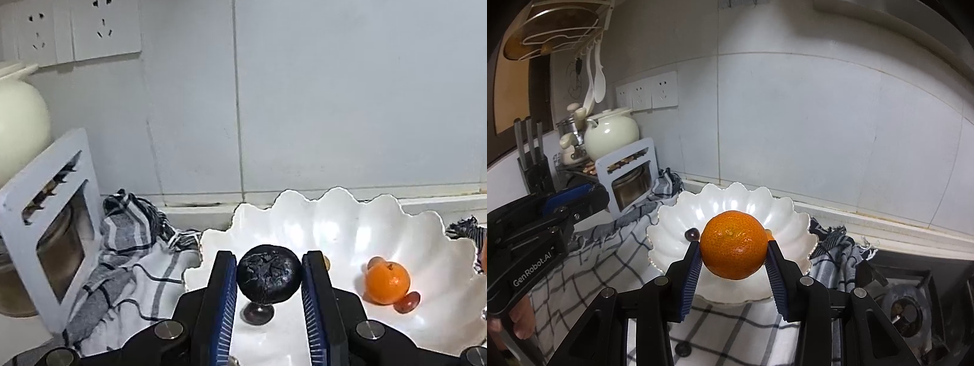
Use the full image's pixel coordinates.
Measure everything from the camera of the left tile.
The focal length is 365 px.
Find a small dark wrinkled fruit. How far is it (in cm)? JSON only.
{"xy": [268, 280], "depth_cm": 11.5}
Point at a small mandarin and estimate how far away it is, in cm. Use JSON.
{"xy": [386, 281], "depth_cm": 33.5}
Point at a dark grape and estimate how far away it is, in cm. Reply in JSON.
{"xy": [258, 314], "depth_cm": 32.1}
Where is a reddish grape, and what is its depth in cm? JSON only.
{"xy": [408, 302], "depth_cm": 32.9}
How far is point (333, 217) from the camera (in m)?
0.43
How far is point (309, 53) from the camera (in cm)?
39.2
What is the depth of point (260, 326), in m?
0.33
